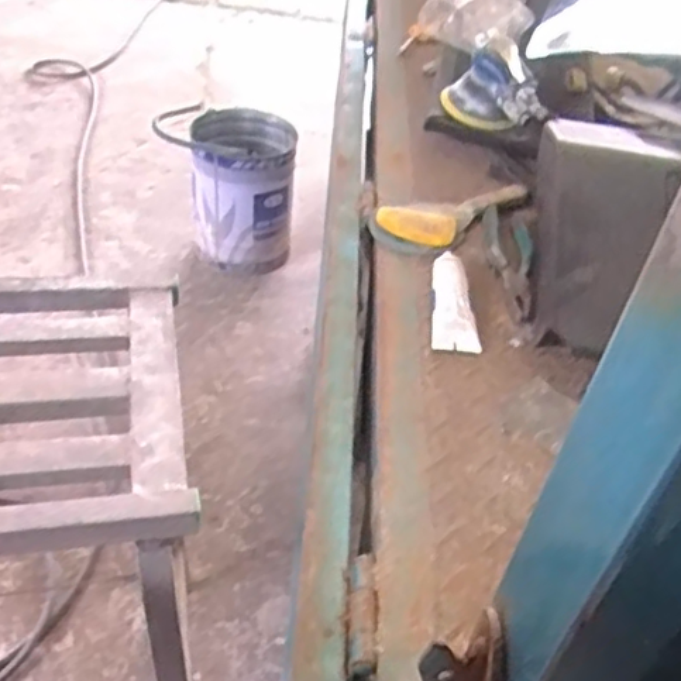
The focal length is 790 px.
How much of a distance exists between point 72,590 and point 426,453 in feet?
2.98

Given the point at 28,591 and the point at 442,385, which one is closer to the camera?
the point at 442,385

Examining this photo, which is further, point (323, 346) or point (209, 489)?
point (209, 489)

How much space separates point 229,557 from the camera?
1.45 metres

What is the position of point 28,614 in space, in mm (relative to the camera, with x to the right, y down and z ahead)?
(-518, 455, 1344)

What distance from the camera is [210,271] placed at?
7.006 ft

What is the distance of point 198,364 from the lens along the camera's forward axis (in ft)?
6.06

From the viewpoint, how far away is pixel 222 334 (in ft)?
6.45

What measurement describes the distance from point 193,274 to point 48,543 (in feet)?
5.00

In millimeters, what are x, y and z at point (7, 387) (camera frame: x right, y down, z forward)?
(-326, 46, 792)

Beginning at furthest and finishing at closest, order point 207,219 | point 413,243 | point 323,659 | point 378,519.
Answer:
point 207,219
point 413,243
point 378,519
point 323,659

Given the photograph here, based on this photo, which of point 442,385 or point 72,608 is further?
point 72,608

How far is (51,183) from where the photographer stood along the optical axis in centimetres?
239.5

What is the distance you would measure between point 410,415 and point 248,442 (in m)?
0.93

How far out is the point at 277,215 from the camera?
2.10 meters

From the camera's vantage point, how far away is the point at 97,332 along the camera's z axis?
866 millimetres

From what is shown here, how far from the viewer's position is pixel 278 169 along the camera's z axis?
201.1 centimetres

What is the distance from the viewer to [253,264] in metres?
2.18

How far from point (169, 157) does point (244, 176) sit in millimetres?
802

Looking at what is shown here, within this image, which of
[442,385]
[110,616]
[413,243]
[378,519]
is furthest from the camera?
[110,616]

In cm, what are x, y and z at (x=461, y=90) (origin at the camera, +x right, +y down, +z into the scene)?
(18.2, -37.4, 118.3)

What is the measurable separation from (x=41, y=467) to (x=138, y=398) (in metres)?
0.12

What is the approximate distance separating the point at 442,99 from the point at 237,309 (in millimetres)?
985
